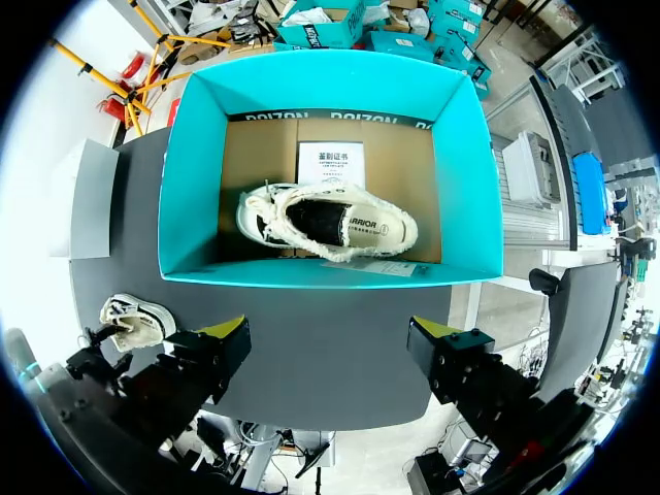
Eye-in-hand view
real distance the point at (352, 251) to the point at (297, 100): 10.0 in.
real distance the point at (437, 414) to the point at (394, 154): 68.6 in.
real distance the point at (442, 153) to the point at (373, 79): 6.6 in.
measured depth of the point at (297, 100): 11.4 in.
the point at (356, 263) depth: 11.3 in.
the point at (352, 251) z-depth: 10.0 in.
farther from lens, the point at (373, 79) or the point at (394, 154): The point at (394, 154).
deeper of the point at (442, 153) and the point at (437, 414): The point at (437, 414).
